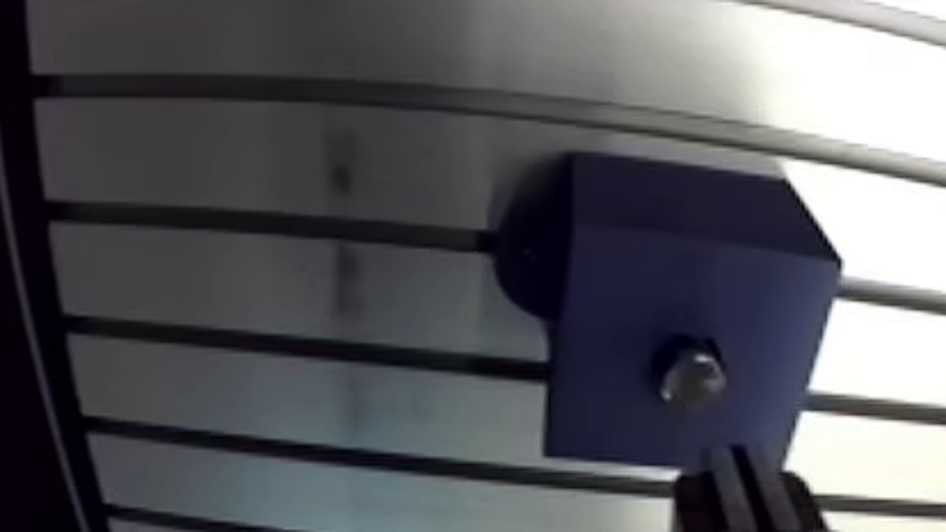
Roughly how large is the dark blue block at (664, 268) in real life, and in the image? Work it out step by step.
Physical size ≈ 9.6 cm
Opposite edges: (649, 464), (673, 163)
Size in pixels = √((673 - 649)² + (464 - 163)²) = 302 px
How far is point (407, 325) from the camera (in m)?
0.32
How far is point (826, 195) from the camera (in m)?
0.29
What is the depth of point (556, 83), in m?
0.27
